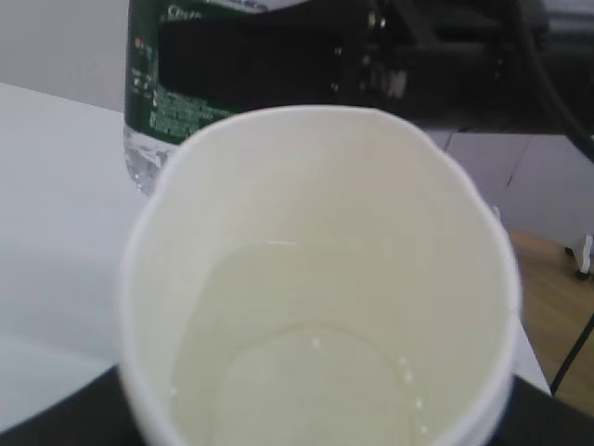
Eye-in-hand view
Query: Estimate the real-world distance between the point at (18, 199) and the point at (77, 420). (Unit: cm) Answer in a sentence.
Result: They're about 33.5 centimeters apart.
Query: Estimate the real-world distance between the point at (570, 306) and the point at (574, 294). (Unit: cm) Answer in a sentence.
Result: They're about 10.2 centimeters apart.
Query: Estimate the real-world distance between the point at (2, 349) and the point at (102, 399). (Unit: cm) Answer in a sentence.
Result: They're about 20.3 centimeters apart.
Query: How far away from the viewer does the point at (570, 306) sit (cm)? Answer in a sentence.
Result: Its depth is about 174.9 centimeters.
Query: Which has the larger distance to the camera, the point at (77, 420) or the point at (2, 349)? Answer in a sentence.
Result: The point at (2, 349) is further.
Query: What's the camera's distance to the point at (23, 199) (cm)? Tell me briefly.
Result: Approximately 34.9 centimeters.
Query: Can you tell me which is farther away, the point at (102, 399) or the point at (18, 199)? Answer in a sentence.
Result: The more distant is the point at (18, 199).
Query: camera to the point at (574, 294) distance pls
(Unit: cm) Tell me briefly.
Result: 182.5 centimeters or so.
